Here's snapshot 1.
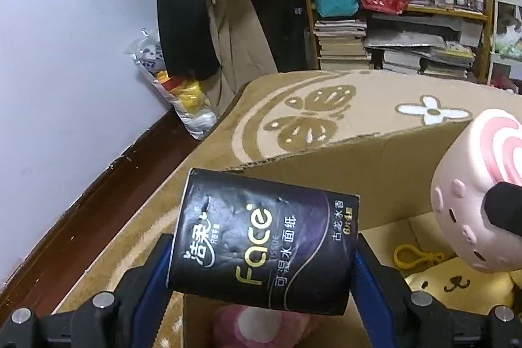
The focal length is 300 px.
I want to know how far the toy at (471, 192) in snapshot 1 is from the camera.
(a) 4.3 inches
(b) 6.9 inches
(a)

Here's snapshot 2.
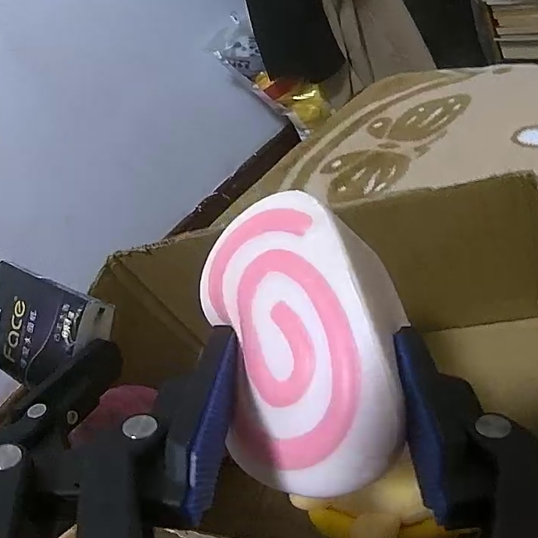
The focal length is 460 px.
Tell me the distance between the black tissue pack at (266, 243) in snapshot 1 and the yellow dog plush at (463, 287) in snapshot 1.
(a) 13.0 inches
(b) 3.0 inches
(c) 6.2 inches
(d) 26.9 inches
(c)

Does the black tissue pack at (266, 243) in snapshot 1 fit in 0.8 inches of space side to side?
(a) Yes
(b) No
(b)

